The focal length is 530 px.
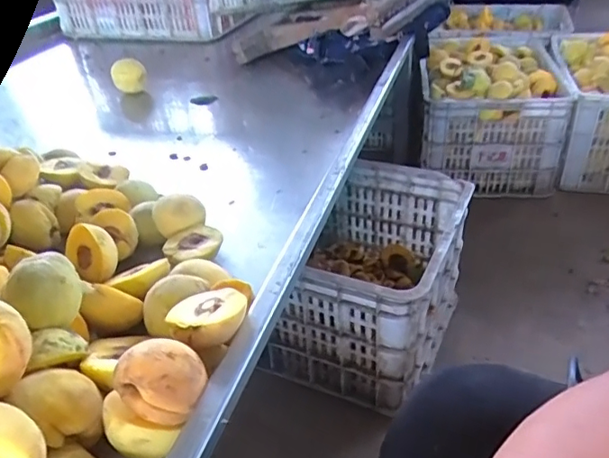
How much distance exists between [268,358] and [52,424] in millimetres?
615

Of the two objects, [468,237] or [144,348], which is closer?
[144,348]

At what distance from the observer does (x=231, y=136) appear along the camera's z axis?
127.7 cm

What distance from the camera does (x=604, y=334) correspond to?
3.288 feet

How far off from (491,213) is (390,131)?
0.46 meters

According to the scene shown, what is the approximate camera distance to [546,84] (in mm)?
1198

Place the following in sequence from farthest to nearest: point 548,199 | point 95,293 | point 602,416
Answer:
point 548,199
point 95,293
point 602,416

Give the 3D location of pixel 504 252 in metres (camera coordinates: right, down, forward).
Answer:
(0.437, 0.052, 1.160)

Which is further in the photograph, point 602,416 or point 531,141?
point 531,141

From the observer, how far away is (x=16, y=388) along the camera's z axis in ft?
1.24

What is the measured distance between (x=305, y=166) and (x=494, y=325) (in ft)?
1.77

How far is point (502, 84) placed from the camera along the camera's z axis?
115.5 centimetres

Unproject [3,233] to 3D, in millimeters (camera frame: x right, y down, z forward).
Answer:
(-332, 4, 583)

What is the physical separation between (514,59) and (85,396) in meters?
1.19

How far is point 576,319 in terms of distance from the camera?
1.03 meters

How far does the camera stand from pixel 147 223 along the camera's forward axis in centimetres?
62.6

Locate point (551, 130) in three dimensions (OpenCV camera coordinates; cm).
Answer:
(55.0, -21.9, 117.8)

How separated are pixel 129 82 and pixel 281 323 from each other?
1.909 ft

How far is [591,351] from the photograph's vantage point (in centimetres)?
97.6

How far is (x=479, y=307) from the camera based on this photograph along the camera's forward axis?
106.1 centimetres

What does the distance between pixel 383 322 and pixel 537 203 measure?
667 millimetres

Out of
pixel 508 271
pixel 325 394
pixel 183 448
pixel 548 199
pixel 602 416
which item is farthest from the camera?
pixel 548 199

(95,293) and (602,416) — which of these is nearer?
(602,416)
